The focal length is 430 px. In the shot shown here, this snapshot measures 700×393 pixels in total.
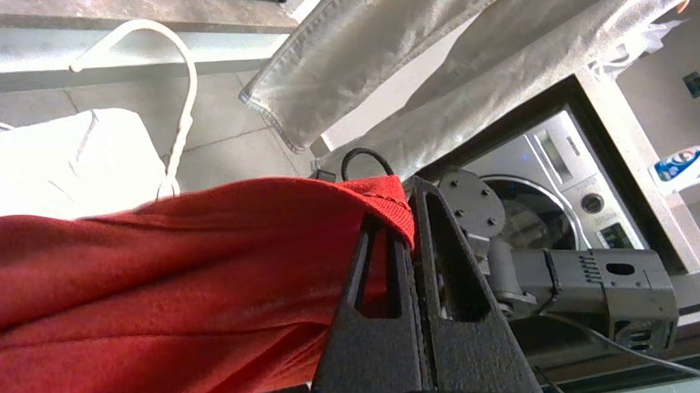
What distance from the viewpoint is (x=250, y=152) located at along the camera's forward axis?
1.447m

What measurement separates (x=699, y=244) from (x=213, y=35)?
60.80 inches

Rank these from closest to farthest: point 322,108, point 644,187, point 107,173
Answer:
point 107,173
point 322,108
point 644,187

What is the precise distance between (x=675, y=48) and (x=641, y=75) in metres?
0.126

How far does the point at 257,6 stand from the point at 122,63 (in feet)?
1.439

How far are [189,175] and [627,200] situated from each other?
4.260ft

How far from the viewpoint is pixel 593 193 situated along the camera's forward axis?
1.282 meters

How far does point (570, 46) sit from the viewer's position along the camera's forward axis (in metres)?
0.629

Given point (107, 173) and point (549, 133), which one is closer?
point (107, 173)

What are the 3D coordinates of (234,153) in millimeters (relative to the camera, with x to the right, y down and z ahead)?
(-371, -138, 1398)

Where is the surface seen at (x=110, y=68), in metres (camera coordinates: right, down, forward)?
(-0.616, -0.328, 1.126)

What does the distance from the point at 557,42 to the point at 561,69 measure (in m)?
0.041

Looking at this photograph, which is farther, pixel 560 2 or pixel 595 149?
pixel 595 149

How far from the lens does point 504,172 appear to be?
1.395 meters

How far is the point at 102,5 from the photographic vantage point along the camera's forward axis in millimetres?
916

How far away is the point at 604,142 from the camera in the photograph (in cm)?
124.0

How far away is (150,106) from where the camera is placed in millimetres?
1240

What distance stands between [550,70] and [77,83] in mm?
1090

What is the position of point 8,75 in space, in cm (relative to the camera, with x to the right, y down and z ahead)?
(-72.6, -25.8, 93.8)

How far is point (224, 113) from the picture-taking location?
1.441 meters

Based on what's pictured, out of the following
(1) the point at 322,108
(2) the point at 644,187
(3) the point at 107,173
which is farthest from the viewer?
(2) the point at 644,187

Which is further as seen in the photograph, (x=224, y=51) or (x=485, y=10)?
(x=224, y=51)

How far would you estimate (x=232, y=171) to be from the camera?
1.354 m
